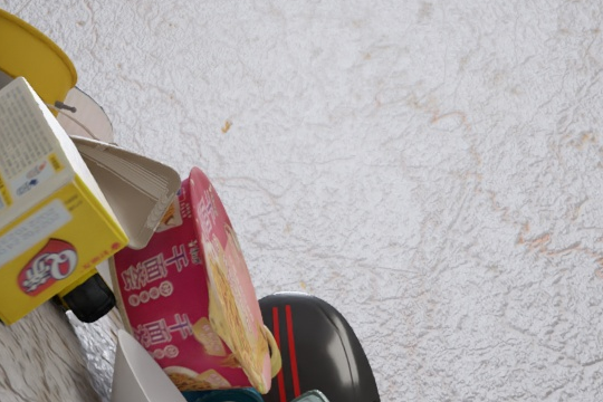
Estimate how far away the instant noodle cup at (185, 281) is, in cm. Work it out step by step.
Edge pixels: (185, 177), (268, 392)
True size ≈ 17.5 cm
Size in the image = √((268 − 185)² + (392 − 177)²) = 230 px
Focal length ≈ 1020 px
Depth = focal length × true size / size in the image = 1020 × 17.5 / 230 = 77.6 cm
